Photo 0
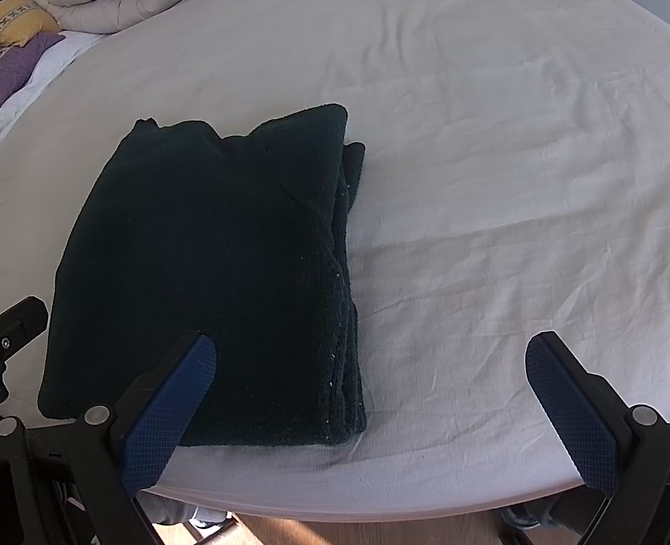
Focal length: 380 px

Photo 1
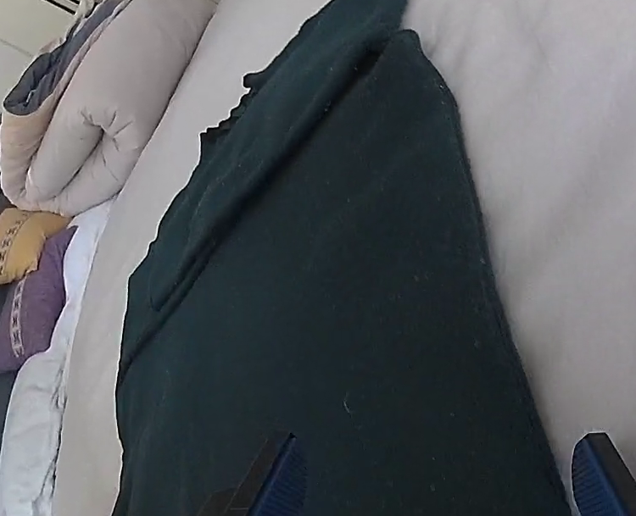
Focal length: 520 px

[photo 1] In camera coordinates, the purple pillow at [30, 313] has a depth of 157.2cm.
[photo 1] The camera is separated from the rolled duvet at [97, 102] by 135.3cm.
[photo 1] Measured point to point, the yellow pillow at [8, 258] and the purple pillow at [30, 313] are 26.6cm apart.
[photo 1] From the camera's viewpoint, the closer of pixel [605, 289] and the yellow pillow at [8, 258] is pixel [605, 289].
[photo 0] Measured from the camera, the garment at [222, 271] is 21.3cm away.
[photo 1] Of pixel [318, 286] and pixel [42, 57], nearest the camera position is pixel [318, 286].
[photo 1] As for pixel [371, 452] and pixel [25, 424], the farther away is pixel [25, 424].
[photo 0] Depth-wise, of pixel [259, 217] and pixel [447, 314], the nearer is pixel [447, 314].
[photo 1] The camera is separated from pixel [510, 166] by 19.7cm.
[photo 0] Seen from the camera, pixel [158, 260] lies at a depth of 22.9cm.
